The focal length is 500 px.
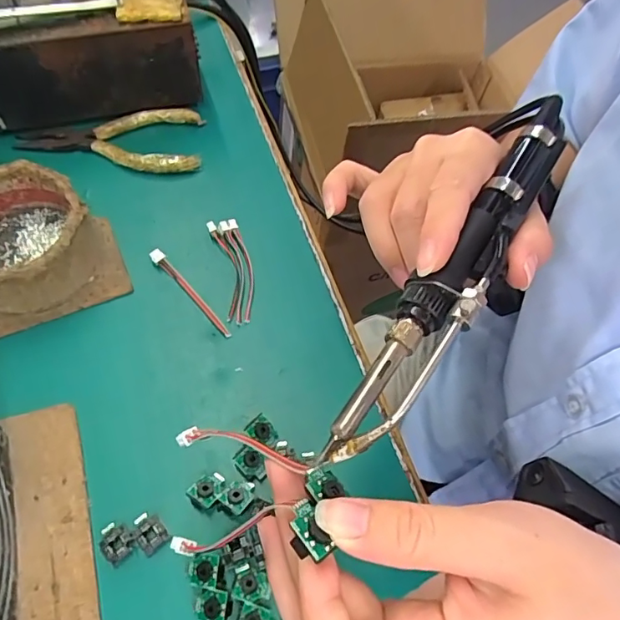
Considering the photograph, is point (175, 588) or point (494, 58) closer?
point (175, 588)

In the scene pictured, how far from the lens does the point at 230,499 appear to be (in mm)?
250

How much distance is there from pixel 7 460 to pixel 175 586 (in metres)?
0.11

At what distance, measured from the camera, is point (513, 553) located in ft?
0.49

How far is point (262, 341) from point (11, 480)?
150 millimetres

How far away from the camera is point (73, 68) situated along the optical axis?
338 millimetres

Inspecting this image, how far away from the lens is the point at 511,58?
906 millimetres

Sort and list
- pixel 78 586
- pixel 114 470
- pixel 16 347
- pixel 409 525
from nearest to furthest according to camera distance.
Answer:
pixel 409 525, pixel 78 586, pixel 114 470, pixel 16 347

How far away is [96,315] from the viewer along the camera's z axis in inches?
12.02

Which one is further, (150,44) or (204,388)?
(150,44)

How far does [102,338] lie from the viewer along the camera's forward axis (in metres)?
0.30

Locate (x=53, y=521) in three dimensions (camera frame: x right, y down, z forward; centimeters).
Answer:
(-12.7, 10.5, 24.8)

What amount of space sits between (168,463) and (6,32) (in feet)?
0.94

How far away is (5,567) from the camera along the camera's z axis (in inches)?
8.90

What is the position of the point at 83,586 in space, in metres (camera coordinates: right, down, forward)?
(-0.107, 0.130, 0.236)

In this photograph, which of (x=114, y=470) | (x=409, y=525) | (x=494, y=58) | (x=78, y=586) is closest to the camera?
(x=409, y=525)

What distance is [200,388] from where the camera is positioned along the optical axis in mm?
286

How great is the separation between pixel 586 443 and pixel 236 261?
223mm

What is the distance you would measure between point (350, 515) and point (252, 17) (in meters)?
1.26

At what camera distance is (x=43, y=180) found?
30.4 centimetres

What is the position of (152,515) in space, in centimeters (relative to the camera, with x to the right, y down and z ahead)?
(-7.9, 10.4, 25.2)

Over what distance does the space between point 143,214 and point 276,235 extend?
0.09 meters

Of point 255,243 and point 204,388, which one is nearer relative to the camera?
point 204,388
